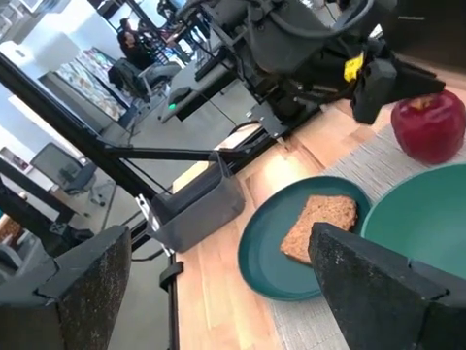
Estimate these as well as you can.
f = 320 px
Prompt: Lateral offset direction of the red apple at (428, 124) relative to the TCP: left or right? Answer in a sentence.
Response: Relative to the gripper, the red apple at (428, 124) is on the right.

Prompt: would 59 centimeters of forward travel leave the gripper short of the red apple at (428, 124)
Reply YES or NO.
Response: NO

